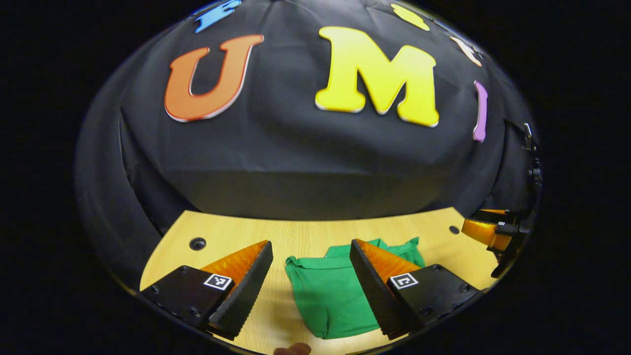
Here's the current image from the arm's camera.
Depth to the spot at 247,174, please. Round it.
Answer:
Approximately 36 cm.
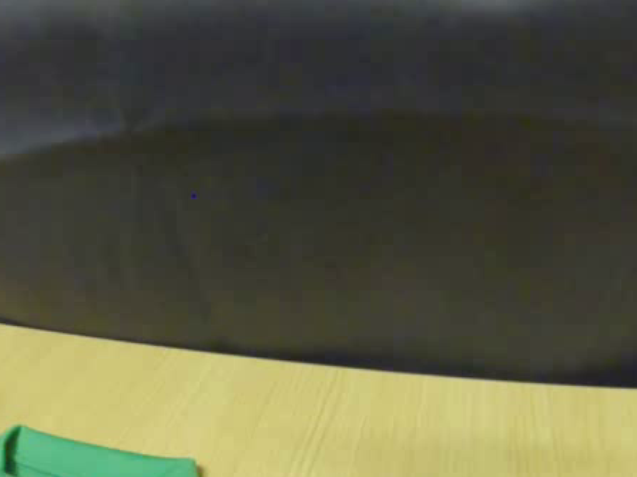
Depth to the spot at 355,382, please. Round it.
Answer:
Approximately 27 cm.
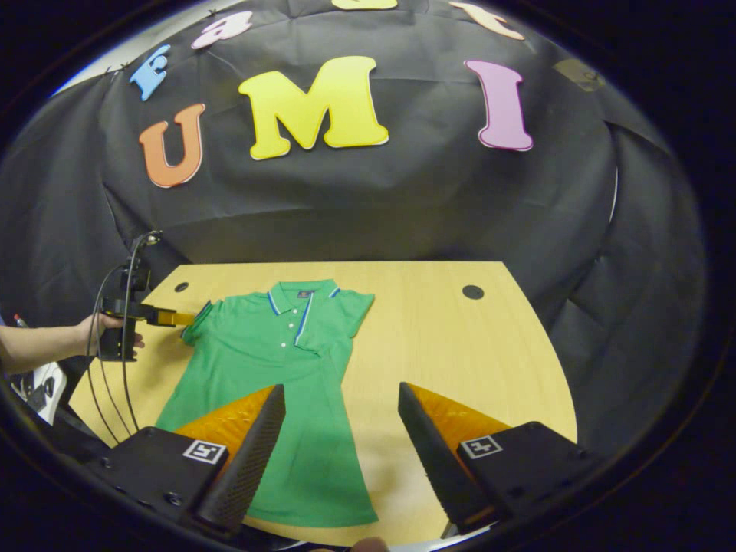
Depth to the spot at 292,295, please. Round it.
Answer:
Approximately 56 cm.
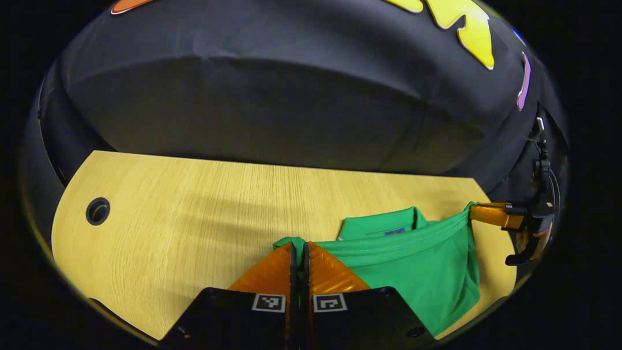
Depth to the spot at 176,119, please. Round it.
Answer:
Approximately 19 cm.
